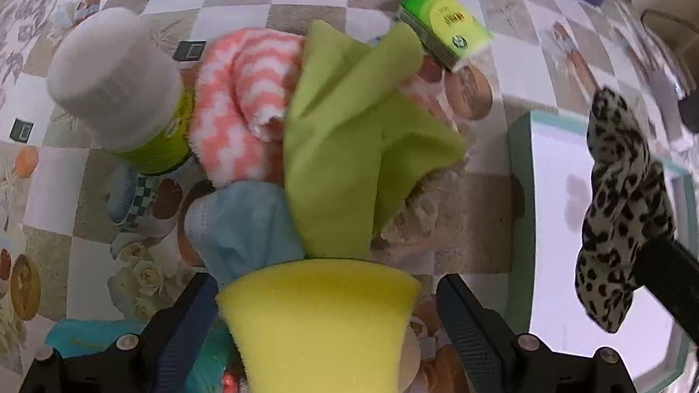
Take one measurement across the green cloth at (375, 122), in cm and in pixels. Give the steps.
True size ≈ 9.8 cm
Endpoints: (375, 43), (375, 235)
Size in pixels = 235 - 43 = 192 px
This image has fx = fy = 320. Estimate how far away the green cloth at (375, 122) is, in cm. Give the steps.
Distance = focal length × true size / size in pixels = 320 × 9.8 / 192 = 16.3 cm
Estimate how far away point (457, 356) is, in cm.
16.6
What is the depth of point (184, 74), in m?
0.206
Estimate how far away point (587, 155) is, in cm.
19.7
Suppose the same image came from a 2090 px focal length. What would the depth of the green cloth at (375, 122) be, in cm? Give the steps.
Distance = focal length × true size / size in pixels = 2090 × 9.8 / 192 = 106.7 cm
